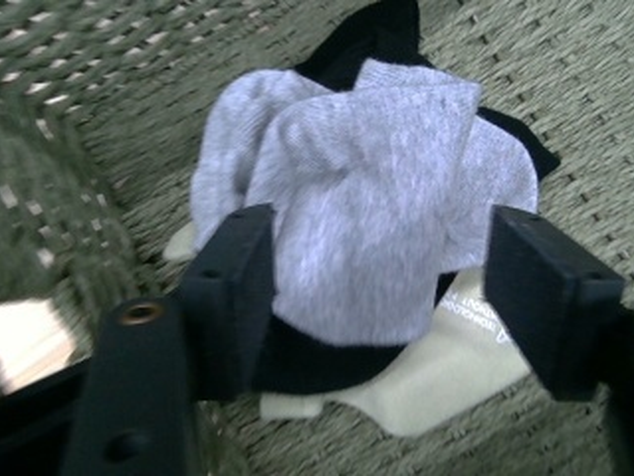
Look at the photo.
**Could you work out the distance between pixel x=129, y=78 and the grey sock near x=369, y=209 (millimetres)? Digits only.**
130

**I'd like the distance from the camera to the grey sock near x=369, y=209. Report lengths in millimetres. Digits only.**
138

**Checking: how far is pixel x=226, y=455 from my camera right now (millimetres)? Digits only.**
172

